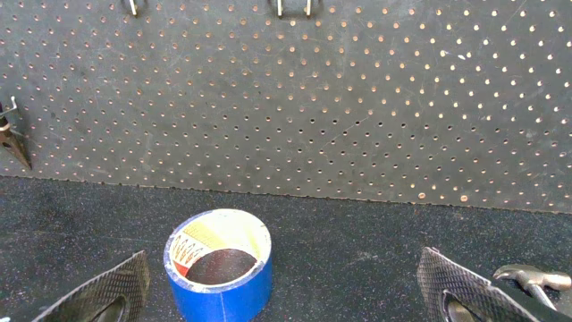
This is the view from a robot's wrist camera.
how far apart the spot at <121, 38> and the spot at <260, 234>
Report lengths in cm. Around 26.6 cm.
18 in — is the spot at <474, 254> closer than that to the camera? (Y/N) Y.
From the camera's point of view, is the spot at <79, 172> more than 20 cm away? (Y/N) Y.
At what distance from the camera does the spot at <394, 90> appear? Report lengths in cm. Around 31.3 cm.
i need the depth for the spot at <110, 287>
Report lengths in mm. Around 75 mm.
